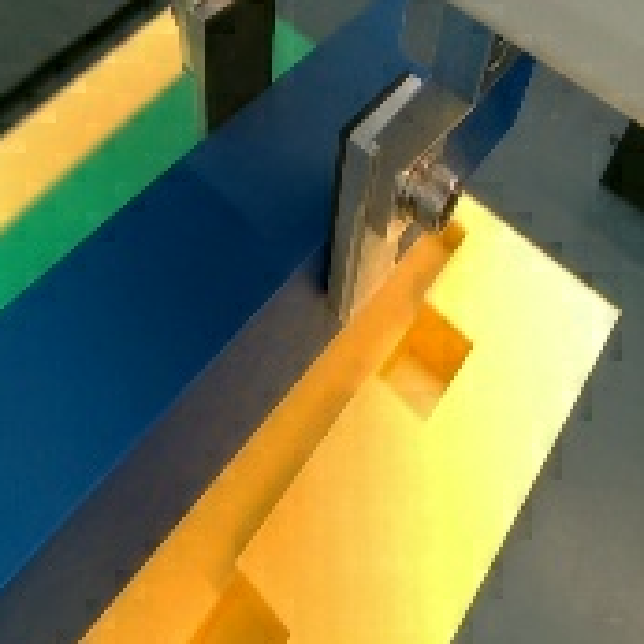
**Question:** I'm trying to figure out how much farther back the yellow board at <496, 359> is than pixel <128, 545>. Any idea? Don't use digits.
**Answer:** Ten centimetres

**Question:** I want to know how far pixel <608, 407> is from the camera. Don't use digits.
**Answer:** Twenty-eight centimetres

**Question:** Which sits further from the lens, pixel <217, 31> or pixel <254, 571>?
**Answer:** Pixel <254, 571>

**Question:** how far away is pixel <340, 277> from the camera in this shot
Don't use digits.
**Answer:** Twelve centimetres

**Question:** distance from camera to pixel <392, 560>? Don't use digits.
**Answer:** Eighteen centimetres

